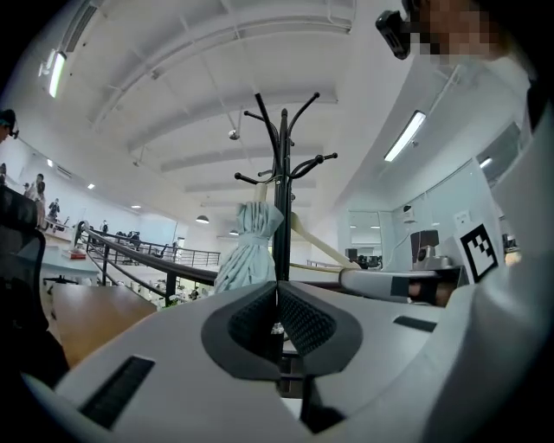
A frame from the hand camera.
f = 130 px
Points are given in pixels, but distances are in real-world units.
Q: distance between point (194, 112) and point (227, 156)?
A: Straight line: 138.5 cm.
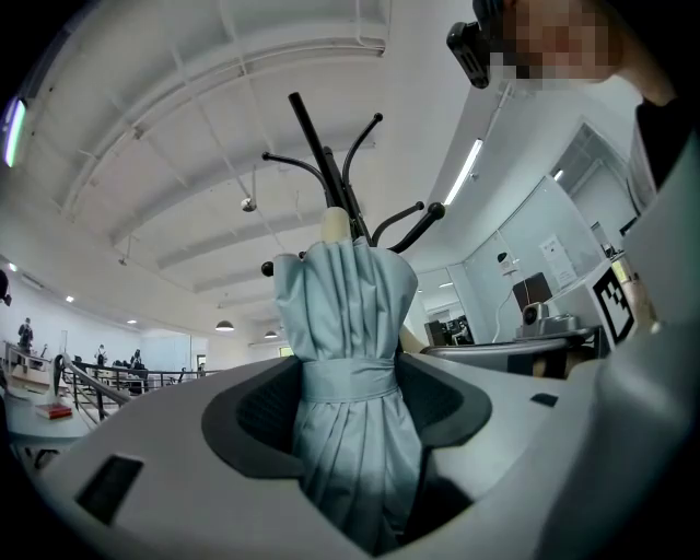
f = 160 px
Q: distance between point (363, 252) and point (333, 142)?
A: Straight line: 250.8 cm.
